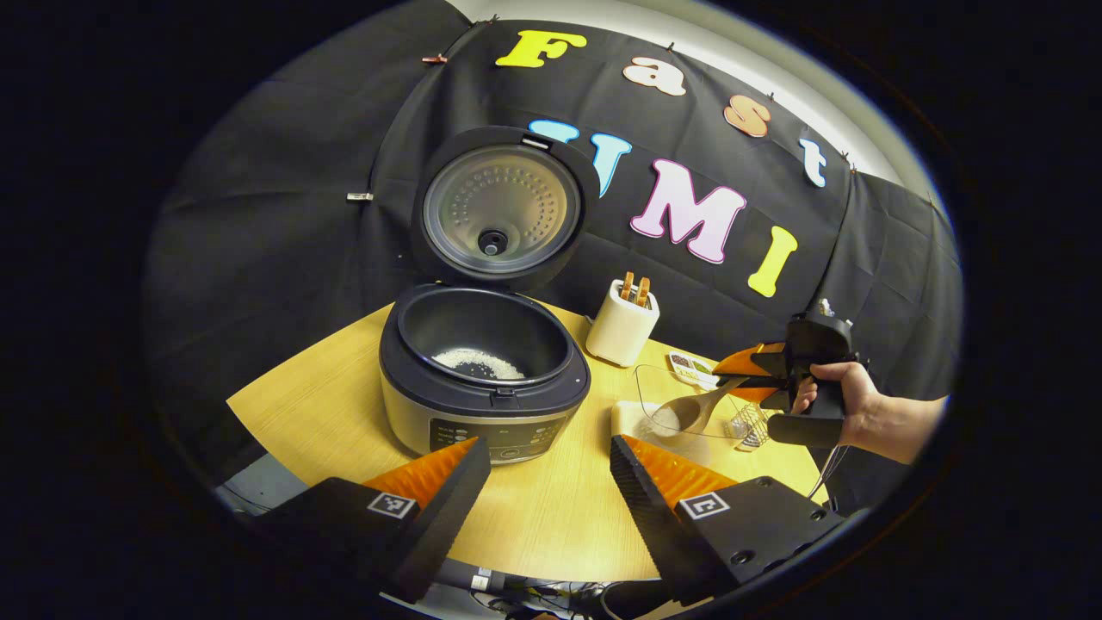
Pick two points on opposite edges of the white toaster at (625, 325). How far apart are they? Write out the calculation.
True span ≈ 12.6 cm
Edges: (597, 313), (648, 335)
Apparent span = √((648 - 597)² + (335 - 313)²) = 56 px
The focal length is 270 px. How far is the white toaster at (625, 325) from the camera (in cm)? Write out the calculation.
Distance from the camera = focal length × true span / apparent span = 270 × 12.6 / 56 = 60.8 cm
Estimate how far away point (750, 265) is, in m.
0.788
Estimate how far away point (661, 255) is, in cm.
81.0
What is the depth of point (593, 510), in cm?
25.5
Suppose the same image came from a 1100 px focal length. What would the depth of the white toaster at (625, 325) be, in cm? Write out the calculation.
Distance from the camera = focal length × true span / apparent span = 1100 × 12.6 / 56 = 247.5 cm
